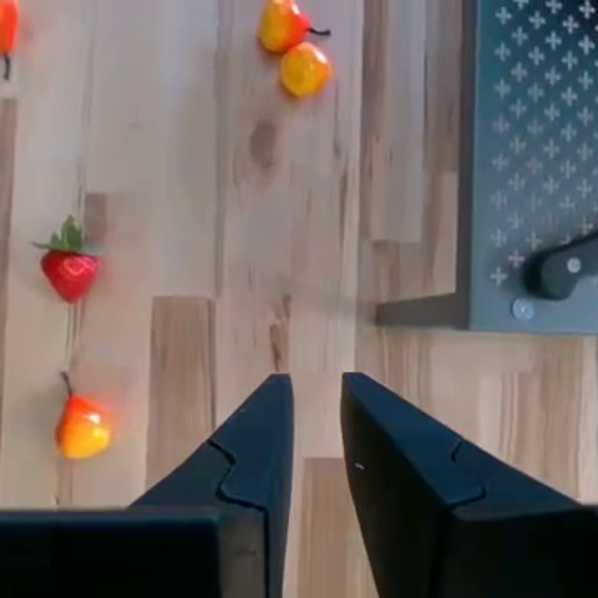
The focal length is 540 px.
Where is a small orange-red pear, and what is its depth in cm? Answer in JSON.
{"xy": [78, 427], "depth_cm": 30.4}
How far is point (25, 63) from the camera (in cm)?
33.4
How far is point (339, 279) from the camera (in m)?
0.354
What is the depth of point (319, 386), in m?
0.350
